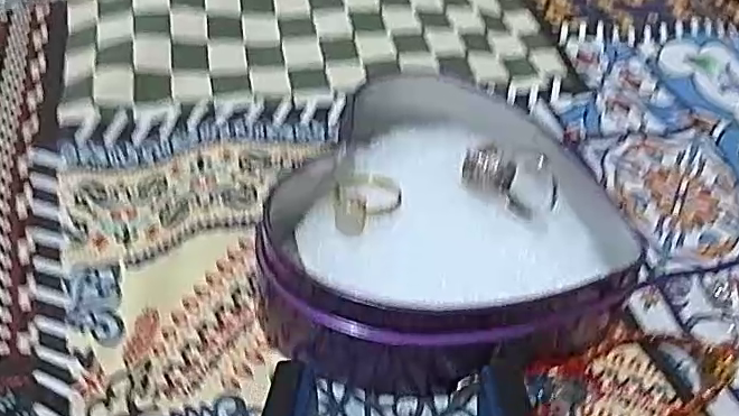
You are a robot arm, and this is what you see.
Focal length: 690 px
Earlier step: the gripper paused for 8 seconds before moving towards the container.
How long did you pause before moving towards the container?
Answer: I paused for 8 seconds.
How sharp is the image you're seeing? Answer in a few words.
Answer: Blurry and low in detail
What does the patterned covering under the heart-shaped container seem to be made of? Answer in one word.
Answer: Fabric
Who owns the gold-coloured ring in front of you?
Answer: I can't tell from the photo who owns the ring.
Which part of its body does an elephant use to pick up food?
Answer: An elephant uses its trunk to pick up food.
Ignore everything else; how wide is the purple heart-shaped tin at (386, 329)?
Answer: 81 millimeters
